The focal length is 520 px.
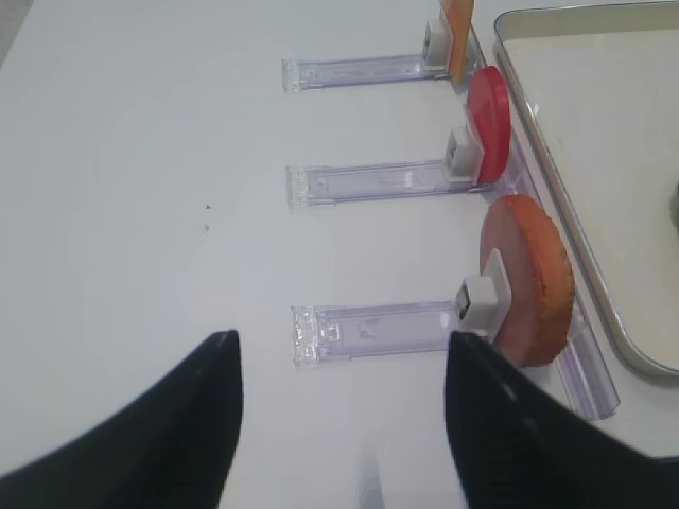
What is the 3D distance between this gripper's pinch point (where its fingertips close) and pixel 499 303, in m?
0.20

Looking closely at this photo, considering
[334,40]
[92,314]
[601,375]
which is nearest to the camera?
[601,375]

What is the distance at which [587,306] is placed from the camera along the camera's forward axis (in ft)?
1.14

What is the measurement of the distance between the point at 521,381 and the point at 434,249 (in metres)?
0.28

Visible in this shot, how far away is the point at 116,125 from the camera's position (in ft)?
1.50

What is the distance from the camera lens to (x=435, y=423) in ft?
1.00

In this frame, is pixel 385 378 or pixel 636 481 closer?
pixel 636 481

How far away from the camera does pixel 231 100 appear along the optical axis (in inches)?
18.61

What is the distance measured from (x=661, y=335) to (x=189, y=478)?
340 millimetres

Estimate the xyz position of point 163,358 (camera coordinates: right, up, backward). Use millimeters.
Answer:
(-112, -81, -331)

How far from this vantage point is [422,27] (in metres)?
0.53

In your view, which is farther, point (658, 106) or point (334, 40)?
point (334, 40)

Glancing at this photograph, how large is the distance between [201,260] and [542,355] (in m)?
0.23

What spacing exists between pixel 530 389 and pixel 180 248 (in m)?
0.33

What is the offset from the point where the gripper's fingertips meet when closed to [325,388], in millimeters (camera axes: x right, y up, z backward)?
(-10, -68, -196)

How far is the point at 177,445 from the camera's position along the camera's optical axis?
7.8cm

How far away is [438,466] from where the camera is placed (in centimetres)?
29.0

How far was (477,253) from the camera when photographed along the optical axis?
1.219 ft

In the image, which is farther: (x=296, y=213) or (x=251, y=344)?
(x=296, y=213)

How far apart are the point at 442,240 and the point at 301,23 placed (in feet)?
0.97

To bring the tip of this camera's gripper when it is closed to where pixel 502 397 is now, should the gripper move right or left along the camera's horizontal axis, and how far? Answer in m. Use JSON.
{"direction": "right", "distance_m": 0.026}

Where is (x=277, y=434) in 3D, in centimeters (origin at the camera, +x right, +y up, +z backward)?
(-3.7, -11.7, -30.2)

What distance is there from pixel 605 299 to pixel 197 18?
0.47 m

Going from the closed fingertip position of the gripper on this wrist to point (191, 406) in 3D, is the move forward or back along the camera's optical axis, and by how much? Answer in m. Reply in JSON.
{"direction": "back", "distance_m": 0.036}

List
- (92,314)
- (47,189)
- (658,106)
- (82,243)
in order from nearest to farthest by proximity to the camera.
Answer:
(92,314) < (82,243) < (47,189) < (658,106)

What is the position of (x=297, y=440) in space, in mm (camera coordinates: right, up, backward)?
(-25, -120, -300)

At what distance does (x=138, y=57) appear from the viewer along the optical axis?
0.51 meters
